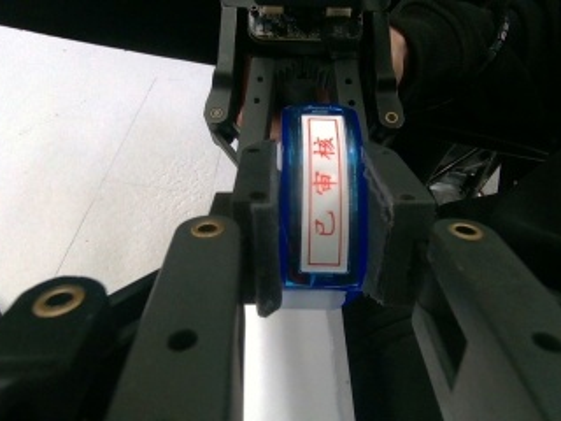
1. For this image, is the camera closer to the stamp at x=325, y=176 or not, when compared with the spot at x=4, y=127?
Yep
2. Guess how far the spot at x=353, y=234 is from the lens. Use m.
0.093 m
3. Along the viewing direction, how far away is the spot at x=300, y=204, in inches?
3.7 in
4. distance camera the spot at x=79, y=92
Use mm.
407 mm
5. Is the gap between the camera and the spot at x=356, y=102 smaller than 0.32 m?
Yep
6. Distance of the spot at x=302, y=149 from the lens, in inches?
3.9 in
